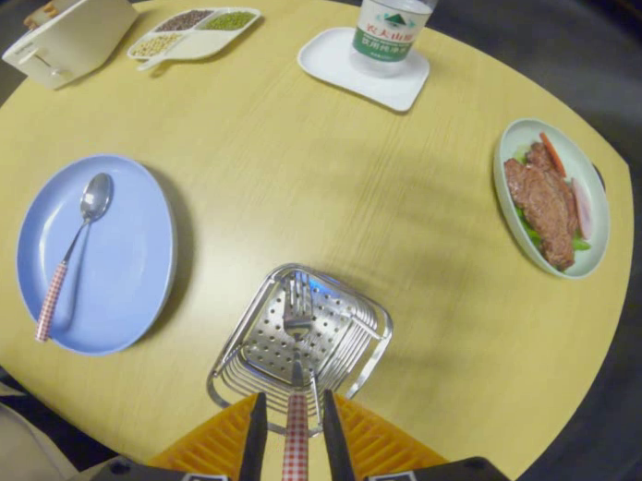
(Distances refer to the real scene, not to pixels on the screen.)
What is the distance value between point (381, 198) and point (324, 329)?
5.83 inches

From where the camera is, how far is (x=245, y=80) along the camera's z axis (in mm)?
291

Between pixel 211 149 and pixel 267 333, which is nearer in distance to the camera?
pixel 267 333

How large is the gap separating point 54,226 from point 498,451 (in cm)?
64.1

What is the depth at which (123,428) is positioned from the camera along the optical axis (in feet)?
0.739

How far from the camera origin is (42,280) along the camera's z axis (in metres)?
0.228

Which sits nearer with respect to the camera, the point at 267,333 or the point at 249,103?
the point at 267,333

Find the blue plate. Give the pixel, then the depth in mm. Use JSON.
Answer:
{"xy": [129, 258], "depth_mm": 249}

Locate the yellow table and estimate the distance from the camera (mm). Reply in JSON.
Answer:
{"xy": [277, 175], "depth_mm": 279}

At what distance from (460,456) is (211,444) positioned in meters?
0.349

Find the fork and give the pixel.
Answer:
[296,378]

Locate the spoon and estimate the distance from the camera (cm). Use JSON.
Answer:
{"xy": [73, 245], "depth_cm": 24.1}

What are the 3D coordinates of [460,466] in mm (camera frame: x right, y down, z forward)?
(42, 70, 54)

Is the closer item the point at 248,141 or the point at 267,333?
the point at 267,333

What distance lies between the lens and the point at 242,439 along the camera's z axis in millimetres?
83

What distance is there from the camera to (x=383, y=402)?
254 millimetres

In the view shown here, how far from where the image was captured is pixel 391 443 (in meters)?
0.081

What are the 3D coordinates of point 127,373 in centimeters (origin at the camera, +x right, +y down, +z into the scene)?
(-20.1, 15.2, 23.8)

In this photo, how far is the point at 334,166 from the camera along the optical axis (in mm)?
283

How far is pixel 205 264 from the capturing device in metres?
0.263

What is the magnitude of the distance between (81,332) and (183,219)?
0.175m

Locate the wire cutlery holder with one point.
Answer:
(350, 342)

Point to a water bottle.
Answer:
[395, 15]
